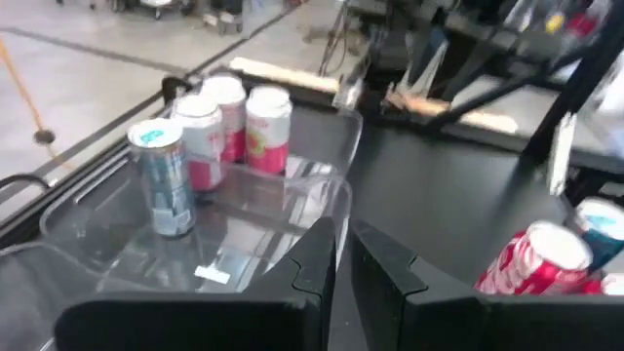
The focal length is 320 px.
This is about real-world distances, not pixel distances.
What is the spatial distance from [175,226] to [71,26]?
4510mm

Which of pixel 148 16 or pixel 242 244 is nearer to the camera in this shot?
pixel 242 244

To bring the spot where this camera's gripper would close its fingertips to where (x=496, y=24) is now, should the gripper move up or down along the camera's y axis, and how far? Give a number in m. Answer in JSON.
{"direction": "up", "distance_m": 0.175}

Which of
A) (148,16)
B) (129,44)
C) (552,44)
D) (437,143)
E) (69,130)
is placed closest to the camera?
(552,44)

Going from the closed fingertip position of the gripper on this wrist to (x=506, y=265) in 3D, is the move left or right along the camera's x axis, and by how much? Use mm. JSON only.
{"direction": "right", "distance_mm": 186}

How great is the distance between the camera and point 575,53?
0.564m

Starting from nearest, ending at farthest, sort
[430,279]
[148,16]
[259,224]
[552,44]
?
[430,279], [552,44], [259,224], [148,16]

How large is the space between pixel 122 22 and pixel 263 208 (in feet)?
14.969

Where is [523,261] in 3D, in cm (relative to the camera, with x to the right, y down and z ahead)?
(20.1, 7.9, 30.2)

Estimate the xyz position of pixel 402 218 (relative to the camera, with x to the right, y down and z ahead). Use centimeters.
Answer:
(13.4, 6.1, 48.5)

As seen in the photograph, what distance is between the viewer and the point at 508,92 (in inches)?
24.87

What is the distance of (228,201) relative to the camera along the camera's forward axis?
0.450m

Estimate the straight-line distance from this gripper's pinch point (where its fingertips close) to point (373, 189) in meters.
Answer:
0.432

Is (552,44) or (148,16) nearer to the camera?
(552,44)

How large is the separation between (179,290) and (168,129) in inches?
6.84

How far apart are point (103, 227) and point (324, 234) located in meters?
0.358

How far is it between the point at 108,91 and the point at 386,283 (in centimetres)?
310.6

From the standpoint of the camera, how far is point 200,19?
424.1 cm

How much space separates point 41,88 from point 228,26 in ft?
7.286

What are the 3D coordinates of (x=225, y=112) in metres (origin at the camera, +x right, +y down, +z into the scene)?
(-0.127, -0.095, 0.451)

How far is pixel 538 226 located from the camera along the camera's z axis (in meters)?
0.313

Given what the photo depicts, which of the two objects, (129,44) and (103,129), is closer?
(103,129)

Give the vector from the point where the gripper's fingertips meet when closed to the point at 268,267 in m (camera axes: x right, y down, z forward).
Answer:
(-0.065, 0.086, 0.266)

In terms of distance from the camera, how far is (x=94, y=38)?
3.374 m

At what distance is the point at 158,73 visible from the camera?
9.482 feet

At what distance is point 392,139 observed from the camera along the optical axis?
0.662 meters

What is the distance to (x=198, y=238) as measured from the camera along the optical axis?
40.0 centimetres
